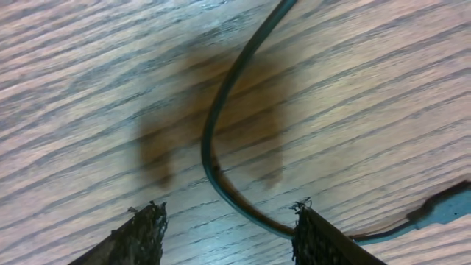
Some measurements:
How far to the side of the end effector does the small plug at (441, 210) lie? (Unit: centimeters) Reply in plain English.
Best guess: 10.3 cm to the right.
Depth reading at the small plug at (441, 210)? (Unit: centimeters) Reply in plain English.
That's 11.7 cm.
